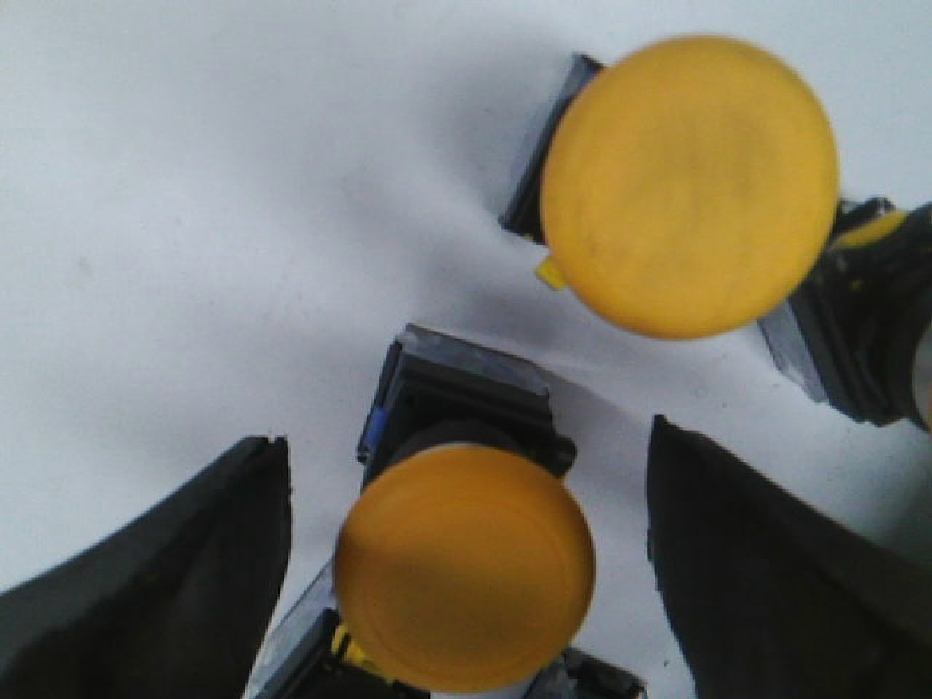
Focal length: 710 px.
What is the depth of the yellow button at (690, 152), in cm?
9.2
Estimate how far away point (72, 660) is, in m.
0.062
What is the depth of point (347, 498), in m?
0.181
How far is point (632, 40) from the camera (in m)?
0.159
